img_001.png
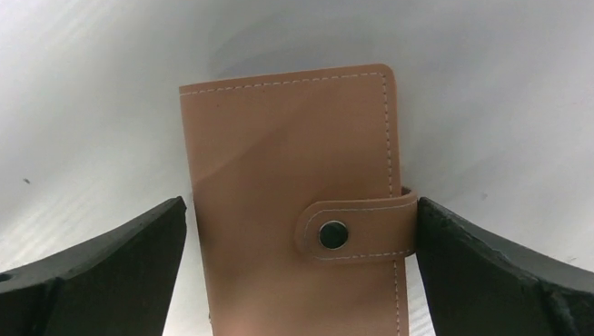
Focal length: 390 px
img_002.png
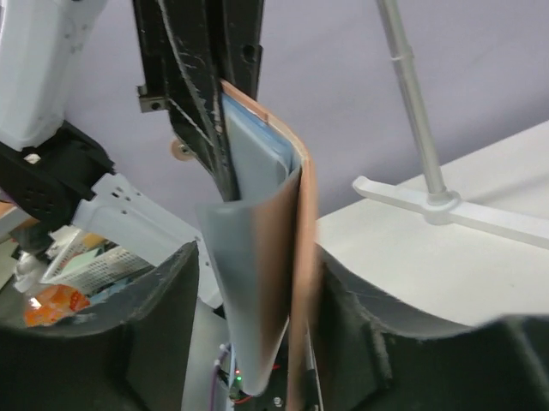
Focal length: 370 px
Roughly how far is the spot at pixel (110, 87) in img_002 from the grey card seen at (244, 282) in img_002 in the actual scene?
62.4 centimetres

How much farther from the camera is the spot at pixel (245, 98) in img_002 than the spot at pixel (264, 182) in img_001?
4.7 centimetres

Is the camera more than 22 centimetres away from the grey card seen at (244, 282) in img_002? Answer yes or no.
No

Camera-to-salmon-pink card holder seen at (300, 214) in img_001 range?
13.0 centimetres

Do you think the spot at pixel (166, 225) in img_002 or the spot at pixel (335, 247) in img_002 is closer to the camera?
The spot at pixel (166, 225) in img_002

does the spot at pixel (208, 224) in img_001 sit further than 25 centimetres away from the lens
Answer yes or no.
No

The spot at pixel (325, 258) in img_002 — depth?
12.3 centimetres

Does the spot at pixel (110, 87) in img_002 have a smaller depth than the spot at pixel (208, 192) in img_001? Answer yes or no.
No

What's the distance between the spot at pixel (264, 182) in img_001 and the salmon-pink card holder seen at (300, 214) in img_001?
1.6 centimetres

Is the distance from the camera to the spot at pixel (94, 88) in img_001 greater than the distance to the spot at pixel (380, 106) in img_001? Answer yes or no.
Yes

